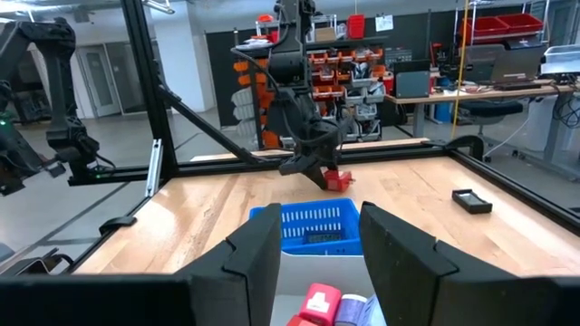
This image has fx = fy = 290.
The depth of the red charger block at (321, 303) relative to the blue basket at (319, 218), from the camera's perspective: closer.
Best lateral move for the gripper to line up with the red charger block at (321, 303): right.
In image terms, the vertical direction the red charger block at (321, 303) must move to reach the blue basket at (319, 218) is up.
